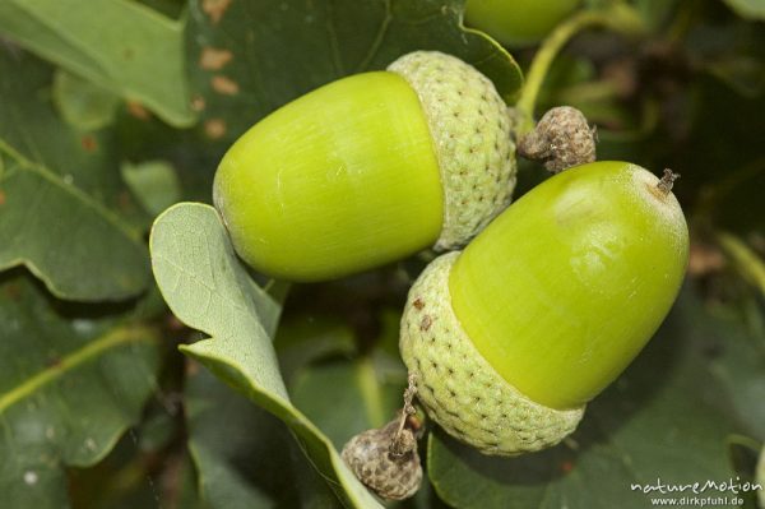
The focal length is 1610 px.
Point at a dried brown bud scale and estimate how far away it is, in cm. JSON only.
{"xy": [560, 139], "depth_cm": 14.5}
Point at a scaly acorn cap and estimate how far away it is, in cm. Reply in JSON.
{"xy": [471, 376], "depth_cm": 14.1}
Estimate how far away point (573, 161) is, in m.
0.146
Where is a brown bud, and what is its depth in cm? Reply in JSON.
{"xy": [385, 461], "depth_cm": 14.3}
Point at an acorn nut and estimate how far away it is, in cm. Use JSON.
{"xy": [369, 171], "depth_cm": 14.3}
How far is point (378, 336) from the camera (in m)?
0.183
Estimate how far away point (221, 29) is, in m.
0.165
